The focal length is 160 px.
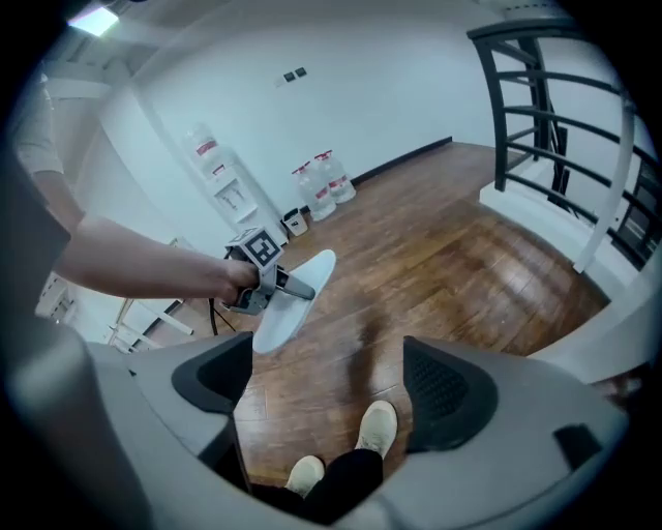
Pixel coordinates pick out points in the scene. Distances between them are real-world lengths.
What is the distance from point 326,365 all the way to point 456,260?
78.8cm

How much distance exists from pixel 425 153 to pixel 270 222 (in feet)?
7.427

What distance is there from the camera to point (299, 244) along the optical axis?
143.9 cm

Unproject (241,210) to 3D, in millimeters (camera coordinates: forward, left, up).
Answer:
(1280, 795, 475)

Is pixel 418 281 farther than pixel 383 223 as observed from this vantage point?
No

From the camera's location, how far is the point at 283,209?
1.790m

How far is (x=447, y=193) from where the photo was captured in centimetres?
100.2

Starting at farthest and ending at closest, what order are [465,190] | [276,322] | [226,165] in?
[226,165] → [465,190] → [276,322]

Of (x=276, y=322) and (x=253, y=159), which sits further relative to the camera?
(x=253, y=159)

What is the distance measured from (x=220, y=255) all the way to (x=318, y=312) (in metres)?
1.579

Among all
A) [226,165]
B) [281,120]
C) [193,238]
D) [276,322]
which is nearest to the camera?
[276,322]

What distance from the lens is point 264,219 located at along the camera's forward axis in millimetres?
1385

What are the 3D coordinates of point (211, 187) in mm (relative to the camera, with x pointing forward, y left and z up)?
(1074, 999, 638)

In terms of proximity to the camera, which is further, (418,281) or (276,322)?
(418,281)

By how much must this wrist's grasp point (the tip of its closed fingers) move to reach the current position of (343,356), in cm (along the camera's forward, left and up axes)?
(49.6, -7.1, -34.5)

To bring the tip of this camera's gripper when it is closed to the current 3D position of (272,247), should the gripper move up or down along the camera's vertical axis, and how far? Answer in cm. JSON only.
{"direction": "up", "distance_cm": 8.1}

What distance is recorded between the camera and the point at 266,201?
1.648 m

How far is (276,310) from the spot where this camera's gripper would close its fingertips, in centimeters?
27.2

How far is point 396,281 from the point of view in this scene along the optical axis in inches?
28.96

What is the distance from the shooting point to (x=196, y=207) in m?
1.368

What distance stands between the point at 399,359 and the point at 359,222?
3.340 feet

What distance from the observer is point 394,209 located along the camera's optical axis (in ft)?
3.782

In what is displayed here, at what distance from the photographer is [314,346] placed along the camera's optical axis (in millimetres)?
695

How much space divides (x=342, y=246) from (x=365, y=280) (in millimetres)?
372

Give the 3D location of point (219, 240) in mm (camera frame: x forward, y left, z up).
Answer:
(1607, 1275, 258)

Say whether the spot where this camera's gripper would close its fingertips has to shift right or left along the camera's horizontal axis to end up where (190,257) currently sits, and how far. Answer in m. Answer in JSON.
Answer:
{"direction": "left", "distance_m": 0.209}

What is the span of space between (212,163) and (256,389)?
1.653 meters
